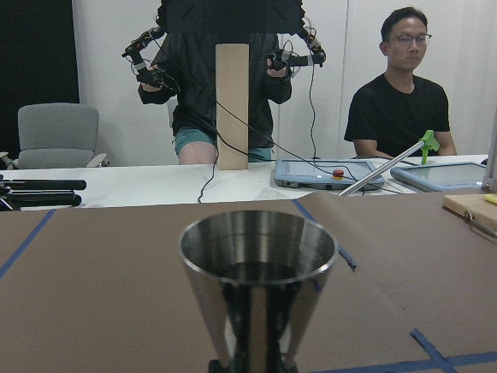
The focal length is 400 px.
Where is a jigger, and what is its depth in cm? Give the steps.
Location: (266, 308)
Edge pixels: (194, 291), (321, 291)
Size in pixels = 321 − 194 = 127 px
Real size ≈ 5.1 cm
Distance = focal length × real size / size in pixels = 400 × 5.1 / 127 = 16.1 cm
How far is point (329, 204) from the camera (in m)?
0.66
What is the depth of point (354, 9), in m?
2.52
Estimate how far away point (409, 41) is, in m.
1.66
